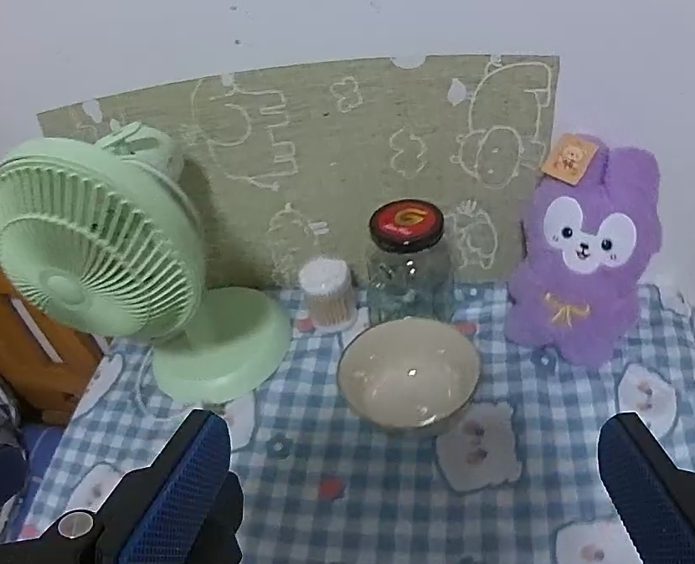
Between the cream bowl near (409, 381) and the point at (198, 476), the one closer to the camera is the point at (198, 476).
Of the point at (320, 479) and the point at (40, 382), the lower depth value goes to the point at (320, 479).
Between the point at (499, 229) and the point at (548, 319), the object deeper in the scene is the point at (499, 229).
In this image, the depth of the point at (276, 80) is roughly 475 millimeters.
From the viewpoint of this photo, the point at (635, 335) is 500 millimeters away.
